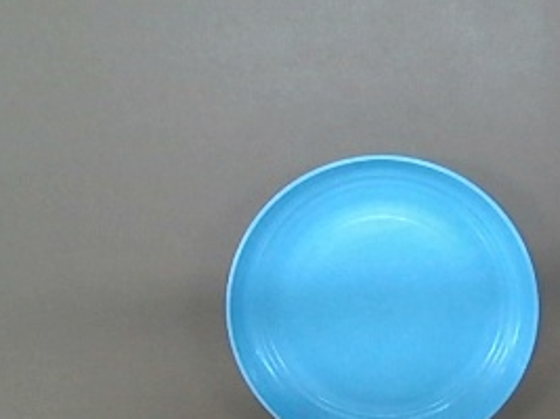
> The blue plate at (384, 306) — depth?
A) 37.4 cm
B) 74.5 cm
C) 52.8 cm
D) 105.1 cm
C
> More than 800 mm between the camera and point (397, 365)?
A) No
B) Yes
A
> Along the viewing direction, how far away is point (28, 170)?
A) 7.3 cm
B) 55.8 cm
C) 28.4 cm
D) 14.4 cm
B
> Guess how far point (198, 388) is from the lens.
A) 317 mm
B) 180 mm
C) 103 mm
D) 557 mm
D
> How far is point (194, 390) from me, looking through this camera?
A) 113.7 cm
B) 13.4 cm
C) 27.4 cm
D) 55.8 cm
D
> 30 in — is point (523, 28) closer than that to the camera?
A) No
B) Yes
B
